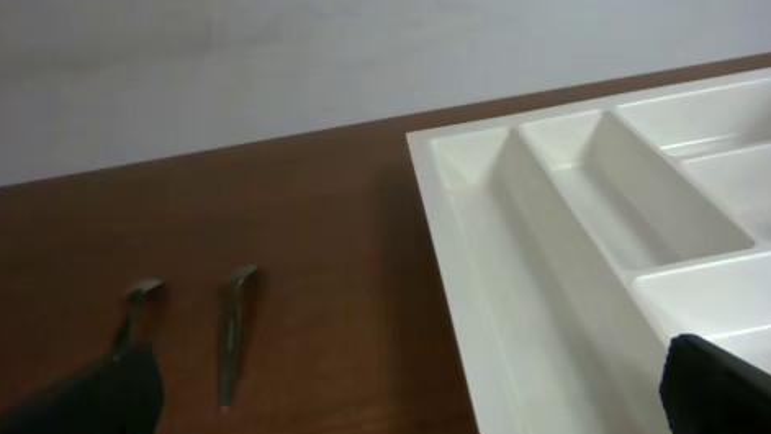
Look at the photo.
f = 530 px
For the next grasp on the tray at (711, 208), shift left or shift right? Answer in a sentence. -> In the photo, the tray is found to the right of the gripper.
How far ahead along the tool axis is the tray from the TCP, in metres? Answer in a sentence. -> The along-axis distance from the fingertips to the tray works out to 0.207 meters.
